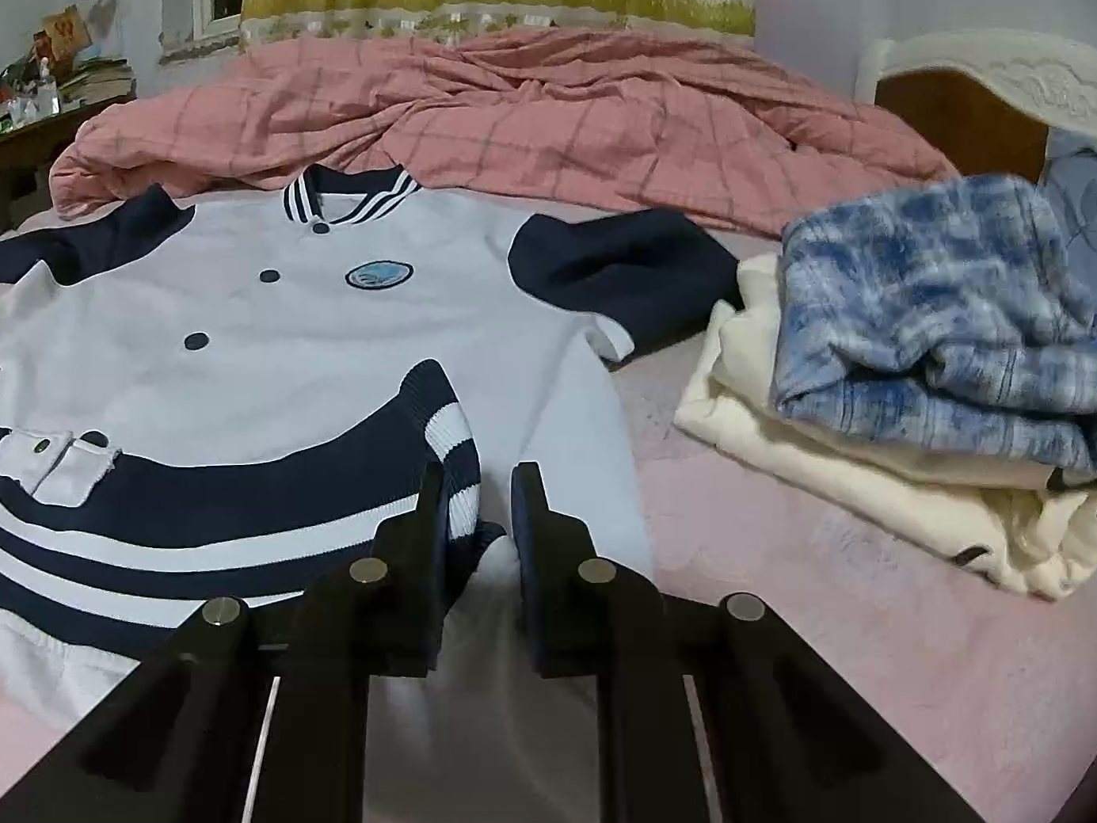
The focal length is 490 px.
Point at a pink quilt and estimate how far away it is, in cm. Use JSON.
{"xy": [589, 118], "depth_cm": 55.9}
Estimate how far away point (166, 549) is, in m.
0.153
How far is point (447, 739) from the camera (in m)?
0.113
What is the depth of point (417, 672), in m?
0.065
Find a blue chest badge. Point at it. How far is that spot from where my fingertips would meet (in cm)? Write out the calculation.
Where the fingertips would meet: at (484, 484), depth ≈ 12.9 cm
Blue chest badge: at (378, 276), depth ≈ 40.1 cm
Ahead = object depth − fingertip depth = 40.1 − 12.9 = 27.2 cm
Right of the fingertips ≈ -8.7 cm
Down from the fingertips ≈ -9.9 cm
Distance = √(ahead² + right² + down²) = √(27.2² + (-8.7)² + (-9.9)²) = 30.2 cm
